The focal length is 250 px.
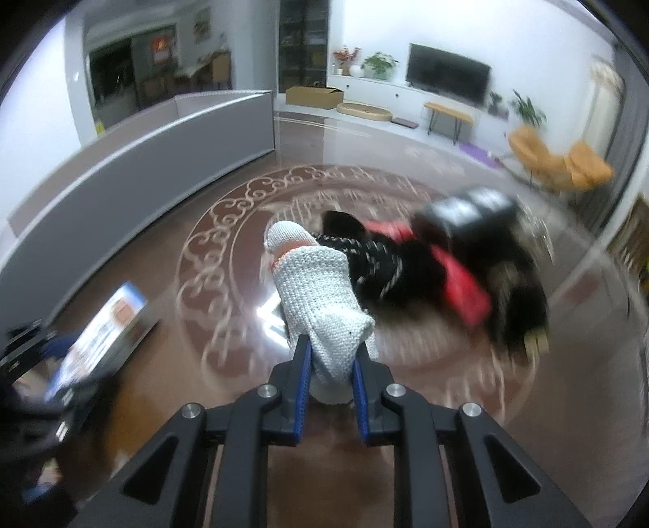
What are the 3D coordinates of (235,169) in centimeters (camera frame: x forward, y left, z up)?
(32.3, 12.7, 15.7)

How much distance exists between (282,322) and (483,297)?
15.7 cm

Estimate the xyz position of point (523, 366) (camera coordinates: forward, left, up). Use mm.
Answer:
(144, -168, -75)

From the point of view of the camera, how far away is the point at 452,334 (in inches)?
6.61

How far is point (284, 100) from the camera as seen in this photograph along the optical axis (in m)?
2.498

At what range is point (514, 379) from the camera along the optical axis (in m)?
0.138

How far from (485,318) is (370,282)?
10.7 cm

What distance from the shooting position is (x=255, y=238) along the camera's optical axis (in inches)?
9.02

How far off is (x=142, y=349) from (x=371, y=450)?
18.1 centimetres

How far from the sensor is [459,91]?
174.6 cm

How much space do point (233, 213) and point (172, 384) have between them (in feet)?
0.609

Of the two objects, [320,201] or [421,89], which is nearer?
[320,201]

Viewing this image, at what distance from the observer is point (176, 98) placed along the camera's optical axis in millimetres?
381

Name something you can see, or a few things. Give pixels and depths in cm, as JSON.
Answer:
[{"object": "white knitted glove", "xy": [320, 292], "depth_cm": 12.3}]

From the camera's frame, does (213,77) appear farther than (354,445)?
Yes

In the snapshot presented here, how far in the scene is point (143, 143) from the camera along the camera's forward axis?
0.591 feet

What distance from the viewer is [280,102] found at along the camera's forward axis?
2.508 metres

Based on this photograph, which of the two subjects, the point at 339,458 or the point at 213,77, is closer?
the point at 339,458
